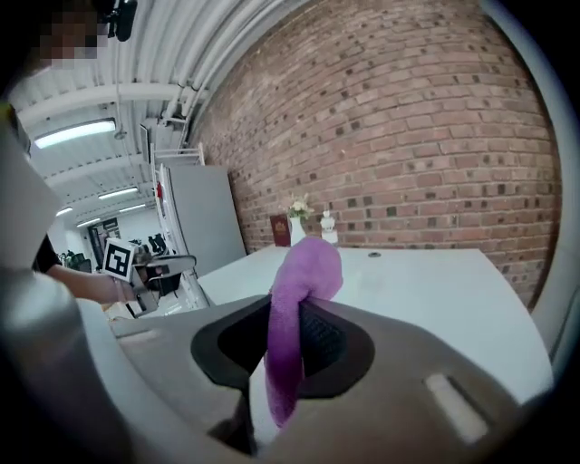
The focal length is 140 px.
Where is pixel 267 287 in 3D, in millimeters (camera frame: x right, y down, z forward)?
(-70, 232, 500)

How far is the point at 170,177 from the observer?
2.619 feet

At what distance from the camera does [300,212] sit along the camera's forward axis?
2.343ft

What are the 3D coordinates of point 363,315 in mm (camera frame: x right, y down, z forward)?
(42, 48, 61)

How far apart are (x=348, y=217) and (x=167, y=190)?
1.201 metres

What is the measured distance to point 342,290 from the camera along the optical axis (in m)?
0.389

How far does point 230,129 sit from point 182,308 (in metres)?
2.336

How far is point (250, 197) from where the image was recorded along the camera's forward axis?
1134 mm

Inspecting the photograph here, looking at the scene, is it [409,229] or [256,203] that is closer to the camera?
[409,229]

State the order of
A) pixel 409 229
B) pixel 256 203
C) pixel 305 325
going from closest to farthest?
1. pixel 305 325
2. pixel 409 229
3. pixel 256 203

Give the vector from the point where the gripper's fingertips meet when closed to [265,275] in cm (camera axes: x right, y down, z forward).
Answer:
(-8.8, 16.5, 48.7)

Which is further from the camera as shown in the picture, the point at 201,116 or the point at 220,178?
the point at 201,116

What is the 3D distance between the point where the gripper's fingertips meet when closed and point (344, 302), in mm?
324

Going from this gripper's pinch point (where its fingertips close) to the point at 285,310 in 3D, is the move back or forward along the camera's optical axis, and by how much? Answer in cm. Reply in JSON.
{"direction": "back", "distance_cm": 2.1}

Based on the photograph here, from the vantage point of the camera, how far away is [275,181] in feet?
3.008

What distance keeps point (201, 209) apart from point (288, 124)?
2.910 ft

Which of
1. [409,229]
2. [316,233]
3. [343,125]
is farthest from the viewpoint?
[316,233]

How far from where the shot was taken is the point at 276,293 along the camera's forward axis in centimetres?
9.4

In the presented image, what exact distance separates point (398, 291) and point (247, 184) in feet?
3.853

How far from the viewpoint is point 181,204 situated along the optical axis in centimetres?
86.9

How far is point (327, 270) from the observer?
0.362 feet

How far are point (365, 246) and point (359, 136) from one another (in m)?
0.533

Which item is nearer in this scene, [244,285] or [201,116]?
[244,285]

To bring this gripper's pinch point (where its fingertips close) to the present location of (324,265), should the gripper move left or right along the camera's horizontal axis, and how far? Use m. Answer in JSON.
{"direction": "right", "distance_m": 0.040}

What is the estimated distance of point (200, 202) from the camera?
3.234 feet

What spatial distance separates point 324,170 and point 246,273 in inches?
26.33

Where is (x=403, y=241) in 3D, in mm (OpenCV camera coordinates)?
(540, 63, 512)
